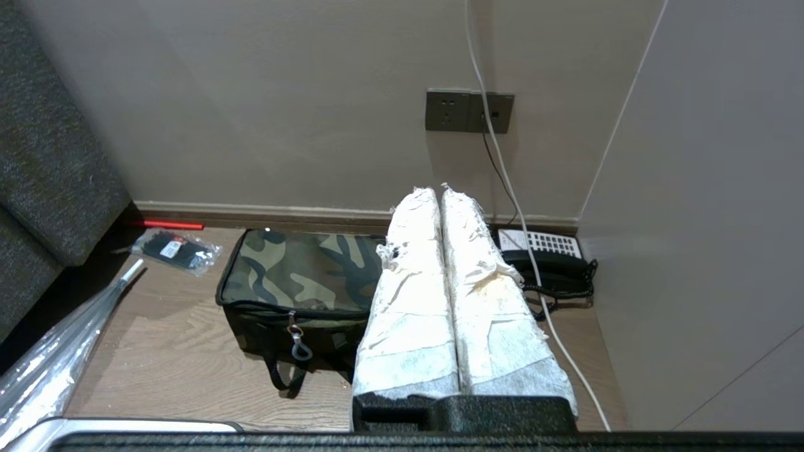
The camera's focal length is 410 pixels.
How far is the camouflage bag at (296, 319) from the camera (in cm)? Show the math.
Physical size ≈ 31.7 cm
Edges: (292, 396), (302, 233)
Size in the image = sqrt((302 - 292)^2 + (396 - 233)^2) = 163 px
Depth = focal length * physical size / size in the image = 410 * 31.7 / 163 = 79.7 cm
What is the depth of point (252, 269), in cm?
75.8
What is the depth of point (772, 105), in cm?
46.2
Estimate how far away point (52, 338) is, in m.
0.82
